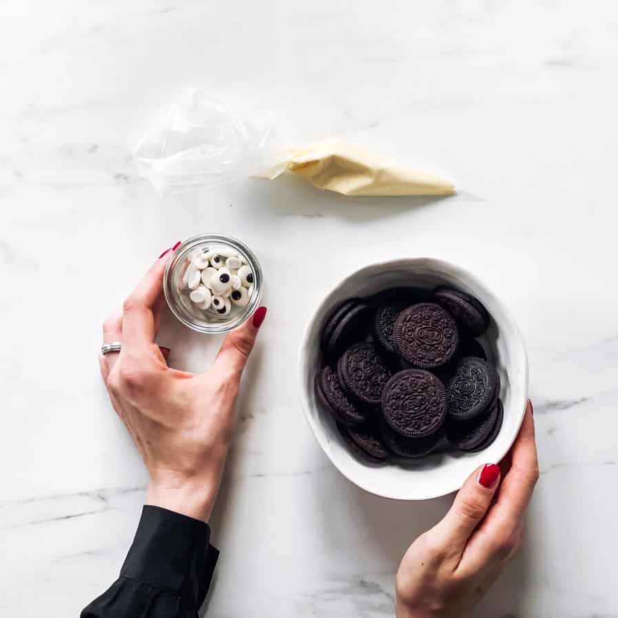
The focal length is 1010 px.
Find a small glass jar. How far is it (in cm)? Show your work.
Pixel: (183, 291)
Endpoints: (190, 238), (224, 331)
Size in the image = sqrt((224 - 190)^2 + (331 - 238)^2) = 99 px
Actual size ≈ 7.3 cm
Depth = focal length * actual size / size in the image = 1010 * 7.3 / 99 = 74.5 cm
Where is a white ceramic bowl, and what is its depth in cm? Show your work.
Pixel: (437, 462)
Endpoints: (403, 498), (432, 259)
Size in the image = sqrt((432 - 403)^2 + (498 - 259)^2) = 241 px
Actual size ≈ 16.1 cm
Depth = focal length * actual size / size in the image = 1010 * 16.1 / 241 = 67.5 cm
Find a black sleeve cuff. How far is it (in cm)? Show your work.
Pixel: (172, 555)
Endpoints: (139, 518), (208, 590)
Size in the image = sqrt((208 - 139)^2 + (590 - 518)^2) = 100 px
Actual size ≈ 7.1 cm
Depth = focal length * actual size / size in the image = 1010 * 7.1 / 100 = 71.7 cm
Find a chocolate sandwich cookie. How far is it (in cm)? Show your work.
Pixel: (426, 335)
Endpoints: (402, 310), (450, 359)
Size in the image = sqrt((450 - 402)^2 + (359 - 310)^2) = 69 px
Actual size ≈ 4.6 cm
Depth = focal length * actual size / size in the image = 1010 * 4.6 / 69 = 67.3 cm
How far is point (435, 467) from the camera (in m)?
0.689
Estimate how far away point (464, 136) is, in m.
0.755
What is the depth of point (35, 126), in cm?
76.9
